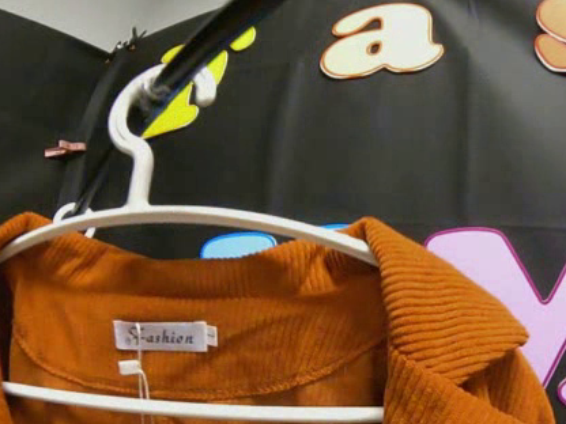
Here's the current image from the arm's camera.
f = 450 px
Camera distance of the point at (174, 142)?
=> Roughly 37.2in.
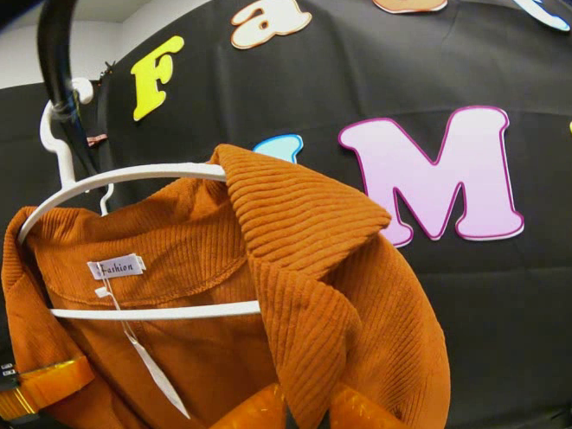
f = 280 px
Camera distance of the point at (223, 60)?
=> Roughly 26.3in.
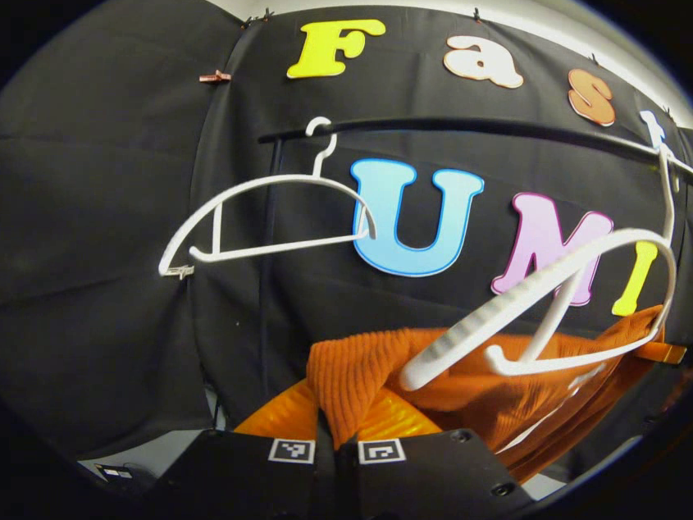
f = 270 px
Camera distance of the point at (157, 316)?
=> Roughly 27.1in.
